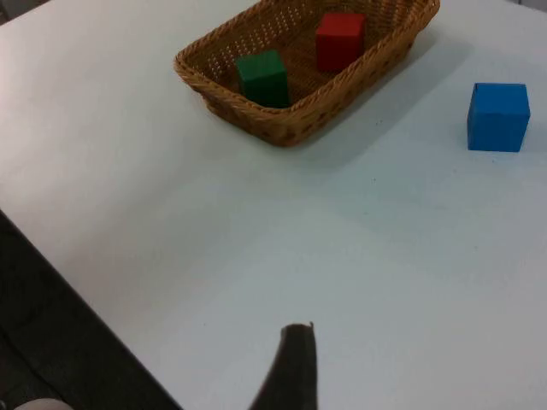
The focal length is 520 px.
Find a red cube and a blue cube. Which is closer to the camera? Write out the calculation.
Red cube: at (339, 39), depth ≈ 60.4 cm
Blue cube: at (497, 118), depth ≈ 51.0 cm
Comparison: 51.0 < 60.4
Closer: blue cube
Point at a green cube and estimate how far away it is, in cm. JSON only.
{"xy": [261, 79], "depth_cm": 56.4}
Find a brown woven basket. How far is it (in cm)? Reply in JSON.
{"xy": [256, 120], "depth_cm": 52.2}
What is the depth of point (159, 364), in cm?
43.0
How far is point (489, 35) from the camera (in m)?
0.674
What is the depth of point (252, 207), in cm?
53.0
